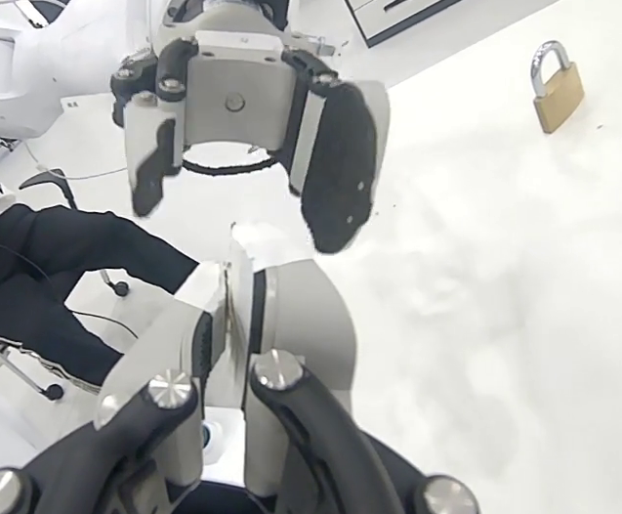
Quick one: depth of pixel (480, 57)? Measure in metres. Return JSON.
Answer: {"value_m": 0.52}
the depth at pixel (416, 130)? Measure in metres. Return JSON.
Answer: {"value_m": 0.50}
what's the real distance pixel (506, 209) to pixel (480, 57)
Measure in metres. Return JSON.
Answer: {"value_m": 0.22}
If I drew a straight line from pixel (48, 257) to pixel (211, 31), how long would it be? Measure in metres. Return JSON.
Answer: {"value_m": 1.06}
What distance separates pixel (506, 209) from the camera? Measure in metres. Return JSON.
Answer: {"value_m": 0.39}
